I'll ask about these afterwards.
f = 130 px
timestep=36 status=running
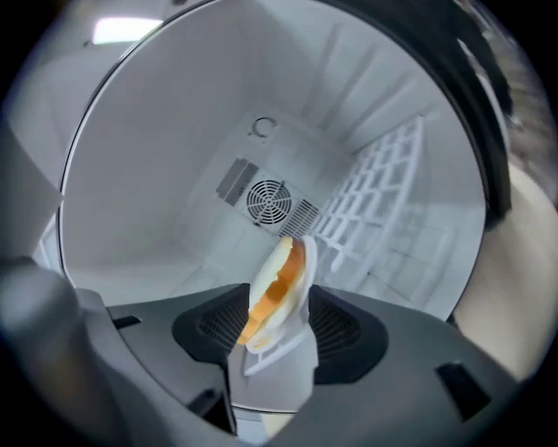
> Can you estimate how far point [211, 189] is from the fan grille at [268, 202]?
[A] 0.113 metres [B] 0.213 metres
A
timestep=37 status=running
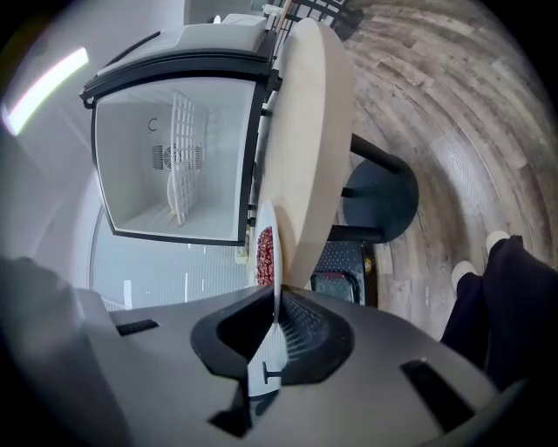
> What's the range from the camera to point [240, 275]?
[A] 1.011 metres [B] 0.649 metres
A
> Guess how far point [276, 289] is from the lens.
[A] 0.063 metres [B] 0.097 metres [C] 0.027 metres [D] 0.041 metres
B
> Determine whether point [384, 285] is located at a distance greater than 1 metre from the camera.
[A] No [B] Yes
A
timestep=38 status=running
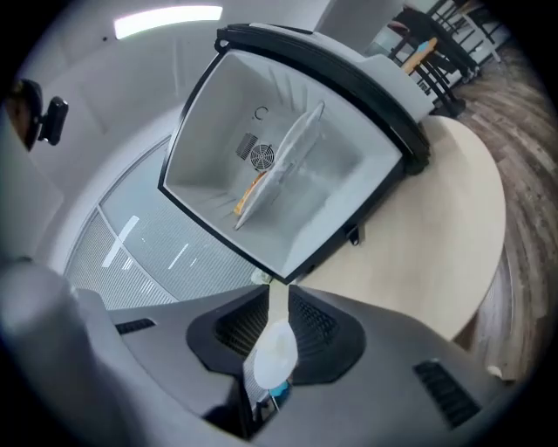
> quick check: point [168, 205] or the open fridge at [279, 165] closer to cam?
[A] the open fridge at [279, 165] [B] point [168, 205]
A
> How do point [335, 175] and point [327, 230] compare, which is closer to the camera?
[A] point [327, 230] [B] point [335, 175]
A
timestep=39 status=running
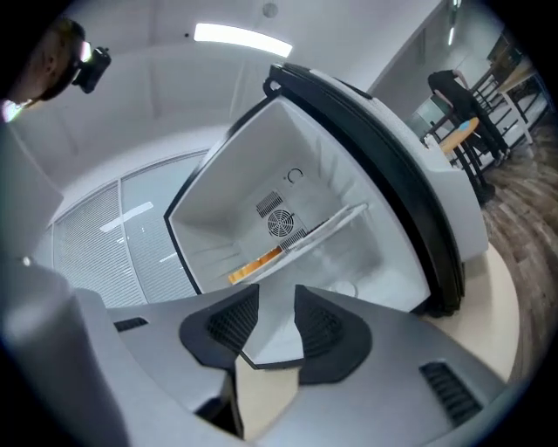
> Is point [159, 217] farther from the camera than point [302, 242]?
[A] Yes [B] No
A
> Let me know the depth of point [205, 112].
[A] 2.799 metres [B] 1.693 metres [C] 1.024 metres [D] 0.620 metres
B
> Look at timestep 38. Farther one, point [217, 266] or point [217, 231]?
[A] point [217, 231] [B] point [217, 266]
B
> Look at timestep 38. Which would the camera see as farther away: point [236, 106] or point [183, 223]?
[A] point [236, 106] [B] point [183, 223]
B
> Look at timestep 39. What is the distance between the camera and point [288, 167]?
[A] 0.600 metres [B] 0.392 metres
B
